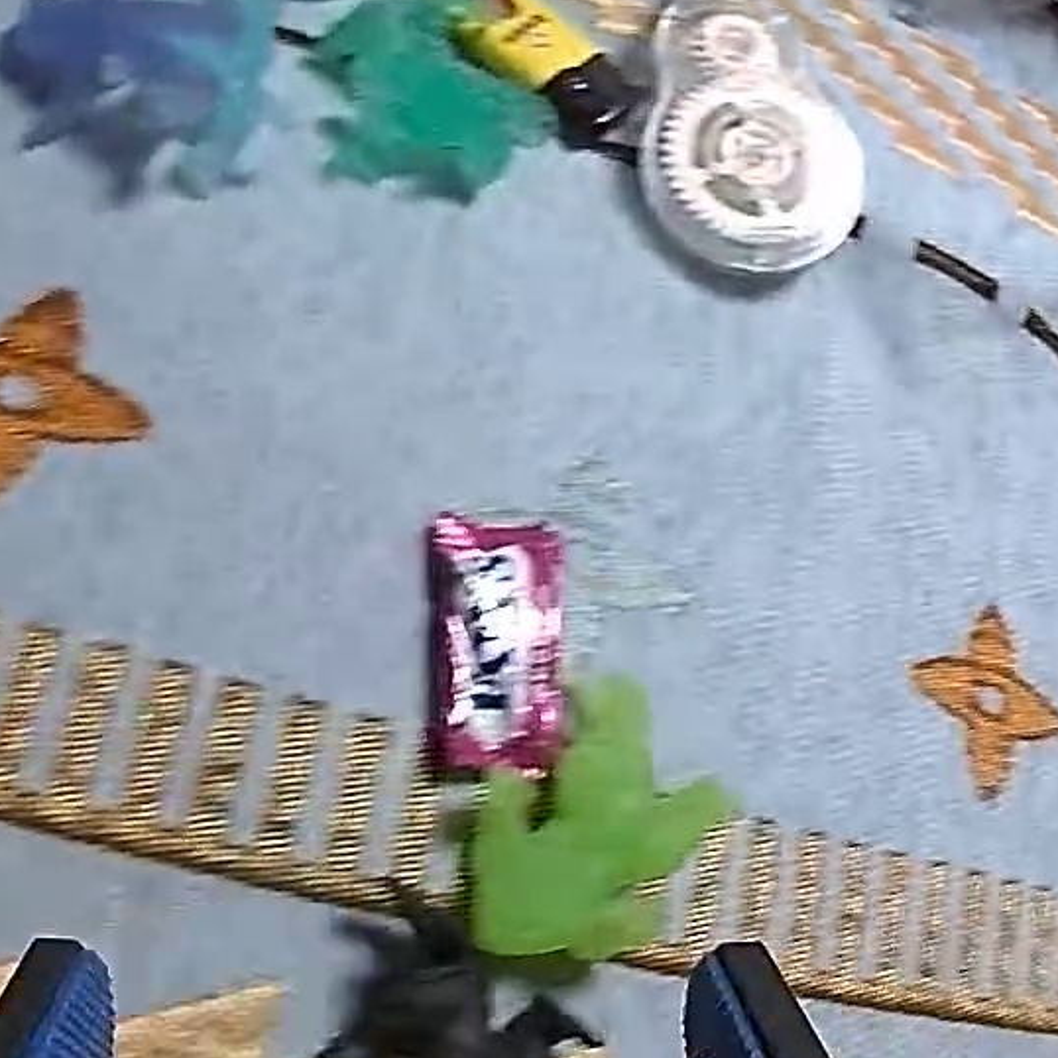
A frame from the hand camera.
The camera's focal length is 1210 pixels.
In this shot, the vertical image direction of the white correction tape dispenser with respect to the magenta candy wrapper is up.
Carrying the magenta candy wrapper to the white correction tape dispenser means a horizontal move to the right in the frame.
